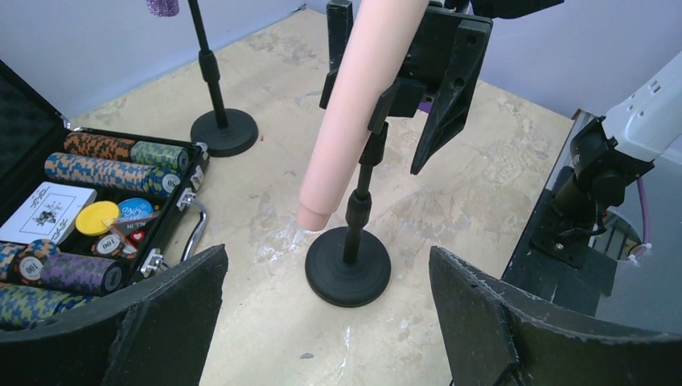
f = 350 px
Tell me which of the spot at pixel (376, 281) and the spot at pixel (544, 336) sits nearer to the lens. Going with the spot at pixel (544, 336).
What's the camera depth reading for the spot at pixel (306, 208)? About 25.1 cm from the camera.
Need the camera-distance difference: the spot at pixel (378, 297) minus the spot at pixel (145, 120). -16.9 cm.
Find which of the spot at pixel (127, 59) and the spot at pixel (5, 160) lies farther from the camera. That's the spot at pixel (127, 59).
